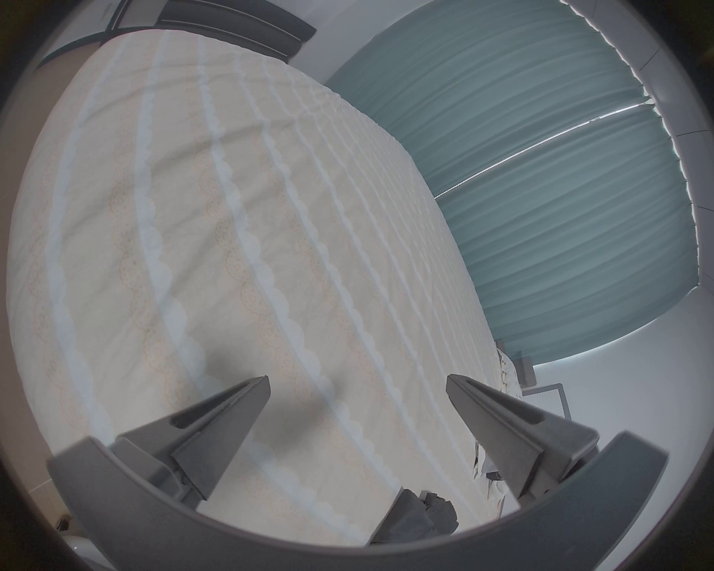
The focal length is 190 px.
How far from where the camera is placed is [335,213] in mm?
258

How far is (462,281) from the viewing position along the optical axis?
2.687ft

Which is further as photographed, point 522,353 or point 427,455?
point 522,353

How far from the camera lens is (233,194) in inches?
5.94

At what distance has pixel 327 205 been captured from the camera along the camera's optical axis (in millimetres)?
250

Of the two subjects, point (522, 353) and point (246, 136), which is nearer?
point (246, 136)

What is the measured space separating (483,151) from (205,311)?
1691mm

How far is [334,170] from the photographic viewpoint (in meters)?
0.296

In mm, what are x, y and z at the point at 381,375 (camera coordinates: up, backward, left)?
(-107, -219, -30)

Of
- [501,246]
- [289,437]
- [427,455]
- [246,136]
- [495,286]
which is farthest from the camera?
[495,286]

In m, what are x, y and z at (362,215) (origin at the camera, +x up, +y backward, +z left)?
(0.117, -0.309, -0.010)

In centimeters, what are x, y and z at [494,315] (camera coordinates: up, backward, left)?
(-25.2, -141.0, -117.1)

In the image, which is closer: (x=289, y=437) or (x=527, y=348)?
(x=289, y=437)

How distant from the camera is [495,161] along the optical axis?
103.0 cm

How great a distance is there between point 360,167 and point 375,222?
155 mm

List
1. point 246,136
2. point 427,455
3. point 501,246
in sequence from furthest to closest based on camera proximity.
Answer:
point 501,246, point 427,455, point 246,136

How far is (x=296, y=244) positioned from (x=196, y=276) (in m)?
0.101

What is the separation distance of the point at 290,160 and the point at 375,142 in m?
0.517

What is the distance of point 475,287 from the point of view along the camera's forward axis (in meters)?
1.432

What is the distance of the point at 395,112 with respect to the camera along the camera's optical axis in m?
1.243

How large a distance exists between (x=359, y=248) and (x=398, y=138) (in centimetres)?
161.1

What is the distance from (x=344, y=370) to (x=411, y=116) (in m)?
1.817

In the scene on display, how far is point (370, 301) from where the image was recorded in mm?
250
